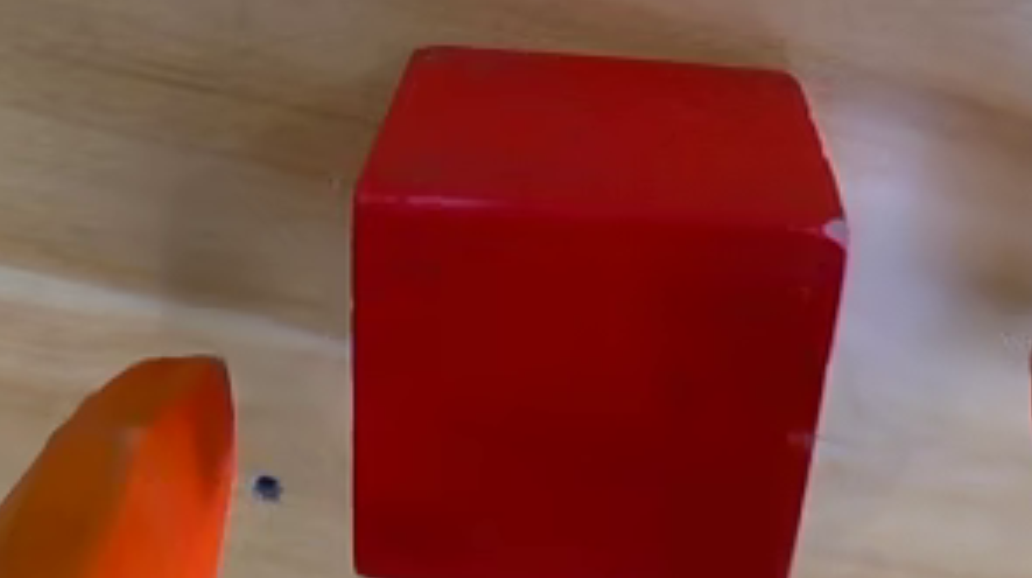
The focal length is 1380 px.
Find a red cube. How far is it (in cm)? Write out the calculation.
Location: (596, 239)
Edge pixels: (353, 308), (827, 346)
Span in pixels = √((827 - 353)² + (346 - 308)²) = 476 px
Actual span ≈ 3.9 cm
Depth = focal length × actual span / span in pixels = 1380 × 3.9 / 476 = 11.3 cm
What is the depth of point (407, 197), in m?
0.110
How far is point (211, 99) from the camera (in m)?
0.149
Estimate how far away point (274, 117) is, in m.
0.150
